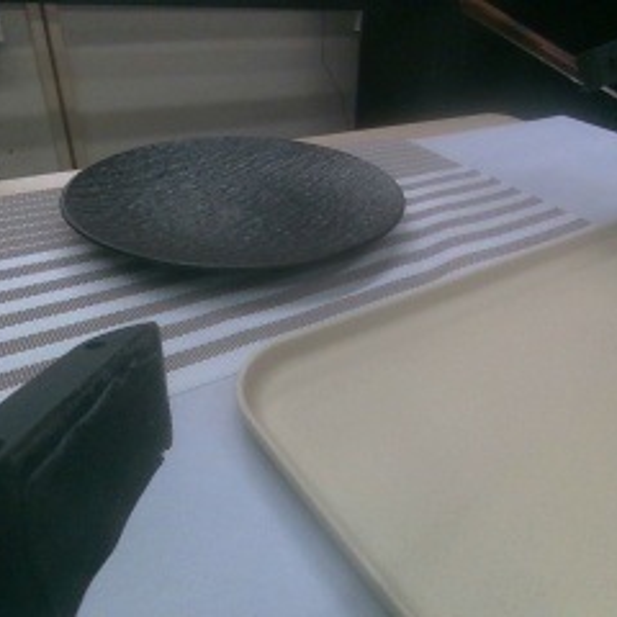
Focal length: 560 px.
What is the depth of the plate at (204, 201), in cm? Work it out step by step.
True span ≈ 20.5 cm
Edge pixels: (62, 203), (404, 203)
Span in the image = 404 - 62 = 342 px
Depth = focal length · true span / span in the image = 560 · 20.5 / 342 = 33.6 cm
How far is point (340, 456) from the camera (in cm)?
20.7
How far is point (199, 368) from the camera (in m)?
0.243
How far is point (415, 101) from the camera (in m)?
1.570
